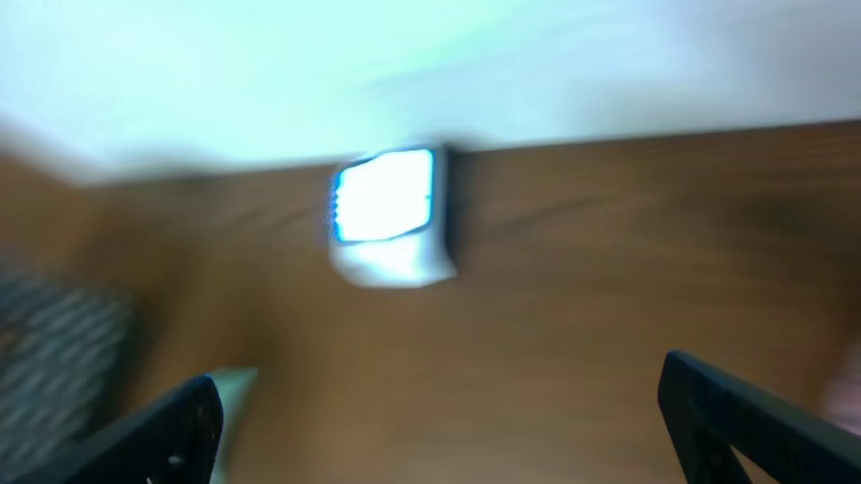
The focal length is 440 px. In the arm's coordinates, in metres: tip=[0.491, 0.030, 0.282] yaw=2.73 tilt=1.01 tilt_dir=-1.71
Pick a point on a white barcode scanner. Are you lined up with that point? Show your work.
White barcode scanner: at (386, 239)
Spot straight below the gripper: (580, 464)
Error right in the image ≈ -0.136 m
Error up in the image ≈ 0.186 m
Image right, in the arm's axes = (cos(yaw), sin(yaw)) = (cos(2.73), sin(2.73)) = (-0.916, 0.400)
Image up, in the arm's axes = (-sin(yaw), cos(yaw)) = (-0.400, -0.916)
Move = error right * image right + error up * image up = -0.136 * (-0.916, 0.400) + 0.186 * (-0.400, -0.916) = (0.050, -0.225) m
Target = tip + move = (0.491, 0.030) + (0.050, -0.225) = (0.541, -0.195) m
Distance to move = sqrt(0.050^2 + (-0.225)^2) = 0.230 m
Lined up (within 0.02 m)? 0.230 >= 0.02, so no
